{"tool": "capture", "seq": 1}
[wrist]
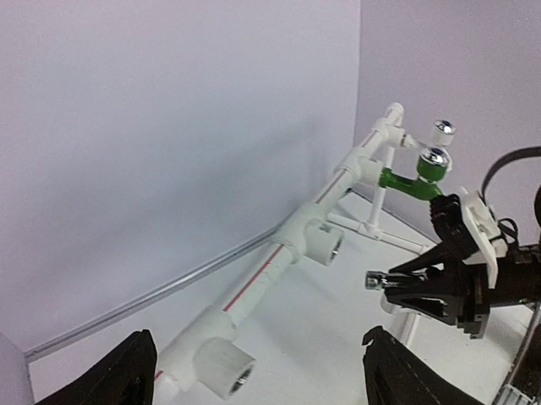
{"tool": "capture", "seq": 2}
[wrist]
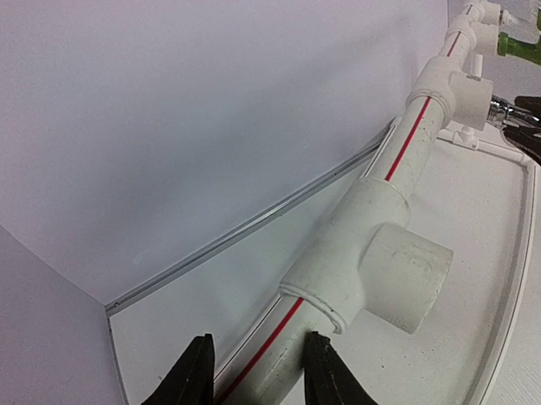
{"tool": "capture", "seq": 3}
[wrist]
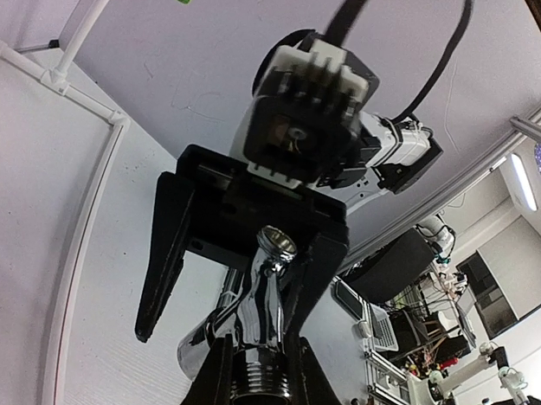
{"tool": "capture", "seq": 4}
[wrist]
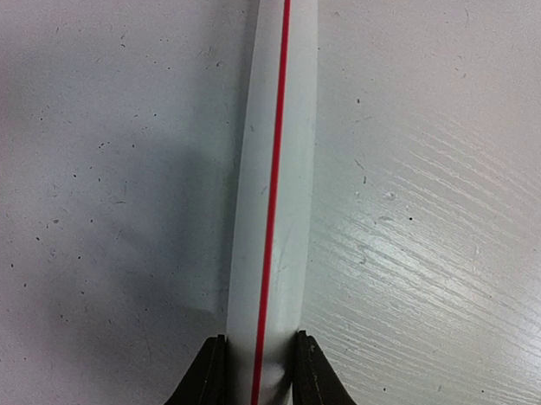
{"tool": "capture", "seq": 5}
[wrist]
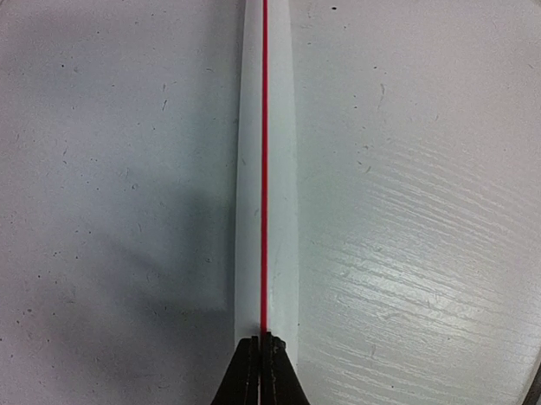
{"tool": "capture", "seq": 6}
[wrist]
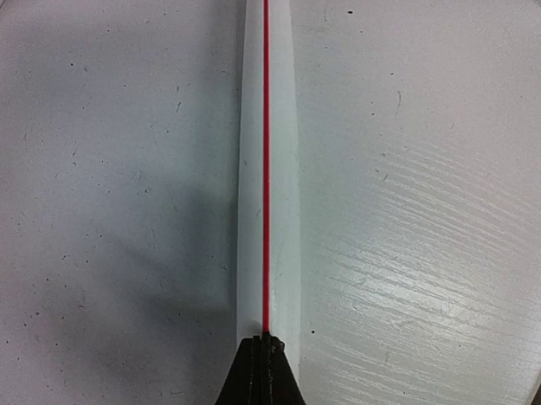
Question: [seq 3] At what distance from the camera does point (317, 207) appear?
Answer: 16.7 cm

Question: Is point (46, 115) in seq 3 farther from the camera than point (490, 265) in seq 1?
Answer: yep

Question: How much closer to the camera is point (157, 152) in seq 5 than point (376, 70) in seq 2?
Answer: 46.9 cm

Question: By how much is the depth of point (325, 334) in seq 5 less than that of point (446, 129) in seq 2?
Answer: 54.8 cm

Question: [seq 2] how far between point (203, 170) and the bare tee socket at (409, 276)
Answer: 50.1 cm

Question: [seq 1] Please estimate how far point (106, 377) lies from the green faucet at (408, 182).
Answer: 36.6 cm

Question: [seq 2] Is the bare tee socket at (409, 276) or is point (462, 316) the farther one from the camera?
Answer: point (462, 316)

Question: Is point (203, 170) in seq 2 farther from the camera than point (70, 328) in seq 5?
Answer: yep

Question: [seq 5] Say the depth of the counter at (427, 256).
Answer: 12.0 cm

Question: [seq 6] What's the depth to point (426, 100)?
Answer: 13.5 cm

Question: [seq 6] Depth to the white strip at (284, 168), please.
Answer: 13.5 cm

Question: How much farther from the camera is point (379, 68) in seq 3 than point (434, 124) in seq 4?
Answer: 46.1 cm

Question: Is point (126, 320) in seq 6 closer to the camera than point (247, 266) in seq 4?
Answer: nope

